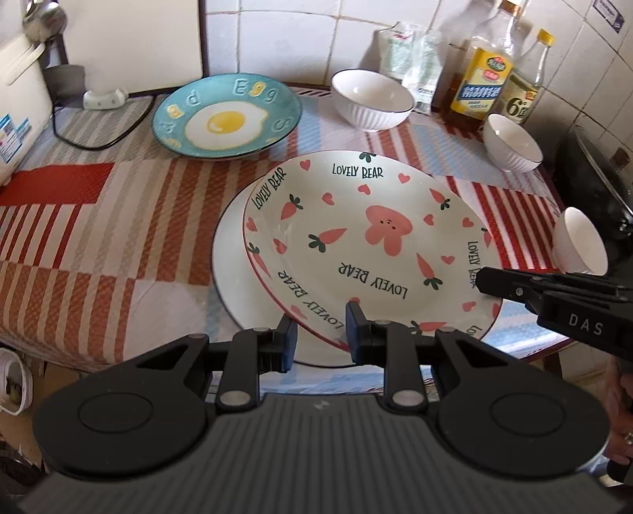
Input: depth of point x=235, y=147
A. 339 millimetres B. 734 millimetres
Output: A. 339 millimetres
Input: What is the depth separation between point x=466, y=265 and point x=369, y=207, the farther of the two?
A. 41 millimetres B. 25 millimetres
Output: A. 41 millimetres
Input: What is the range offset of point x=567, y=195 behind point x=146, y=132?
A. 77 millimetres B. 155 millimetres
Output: A. 77 millimetres
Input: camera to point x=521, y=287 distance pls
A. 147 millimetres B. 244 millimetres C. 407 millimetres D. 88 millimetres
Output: A. 147 millimetres
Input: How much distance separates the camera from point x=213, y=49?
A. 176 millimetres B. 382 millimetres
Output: B. 382 millimetres
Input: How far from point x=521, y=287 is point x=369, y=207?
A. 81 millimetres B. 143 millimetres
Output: B. 143 millimetres
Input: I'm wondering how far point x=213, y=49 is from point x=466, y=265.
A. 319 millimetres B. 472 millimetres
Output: B. 472 millimetres
